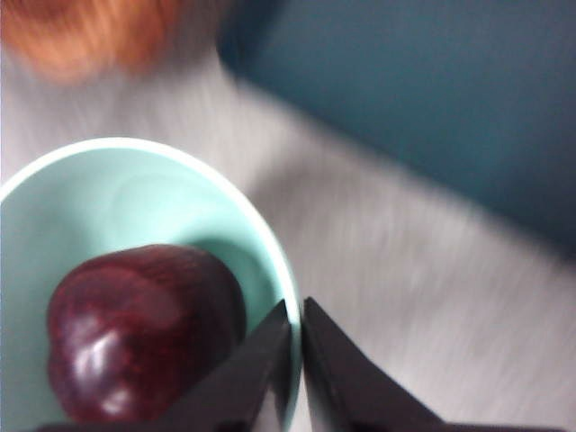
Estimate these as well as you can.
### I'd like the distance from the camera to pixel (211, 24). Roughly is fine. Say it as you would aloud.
twenty-four centimetres

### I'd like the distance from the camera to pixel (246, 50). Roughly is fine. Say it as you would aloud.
twenty-three centimetres

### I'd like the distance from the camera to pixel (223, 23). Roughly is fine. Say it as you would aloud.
twenty-four centimetres

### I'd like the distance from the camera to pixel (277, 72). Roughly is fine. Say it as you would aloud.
twenty-two centimetres

